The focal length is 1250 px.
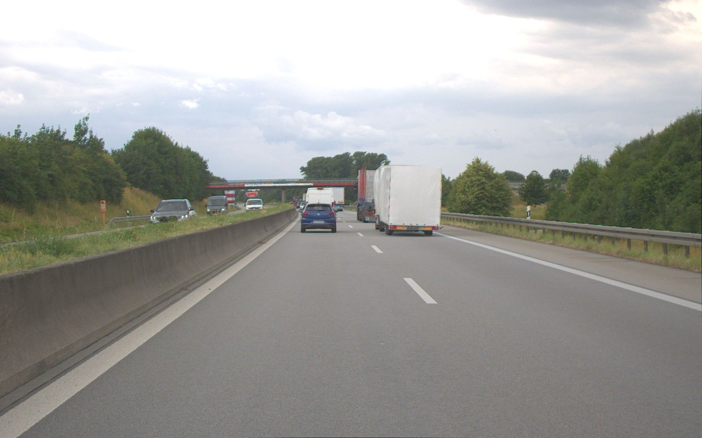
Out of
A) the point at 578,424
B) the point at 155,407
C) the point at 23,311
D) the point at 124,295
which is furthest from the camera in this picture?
the point at 124,295

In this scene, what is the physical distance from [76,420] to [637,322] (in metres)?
8.83

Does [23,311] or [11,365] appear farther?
[23,311]

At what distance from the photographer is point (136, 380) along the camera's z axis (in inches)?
407

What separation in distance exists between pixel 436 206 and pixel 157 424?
146 ft

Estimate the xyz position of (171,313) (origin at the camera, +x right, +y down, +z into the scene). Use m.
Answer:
(-2.30, 1.29, 16.32)

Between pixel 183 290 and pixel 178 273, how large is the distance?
0.79m

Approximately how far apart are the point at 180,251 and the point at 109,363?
9664 millimetres

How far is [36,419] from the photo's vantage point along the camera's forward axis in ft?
27.8

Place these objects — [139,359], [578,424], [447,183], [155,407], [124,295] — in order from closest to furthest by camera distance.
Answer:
[578,424] → [155,407] → [139,359] → [124,295] → [447,183]

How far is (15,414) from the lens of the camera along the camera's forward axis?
8.68 metres

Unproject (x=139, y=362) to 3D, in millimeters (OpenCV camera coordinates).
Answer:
(-1943, 1375, 11666)

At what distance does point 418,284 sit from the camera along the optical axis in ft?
71.9

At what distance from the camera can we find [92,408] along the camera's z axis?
8.96 metres

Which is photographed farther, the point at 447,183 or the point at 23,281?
the point at 447,183

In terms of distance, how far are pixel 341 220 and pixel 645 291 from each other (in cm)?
3773

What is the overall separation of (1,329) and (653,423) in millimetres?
5060

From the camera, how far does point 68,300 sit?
1243 cm

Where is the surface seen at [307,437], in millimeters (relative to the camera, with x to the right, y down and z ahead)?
(-263, 1410, 7977)

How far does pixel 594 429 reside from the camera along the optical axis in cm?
832

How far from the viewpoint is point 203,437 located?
7974 mm

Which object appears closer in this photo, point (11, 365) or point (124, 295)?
point (11, 365)

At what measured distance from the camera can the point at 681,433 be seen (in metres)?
8.09
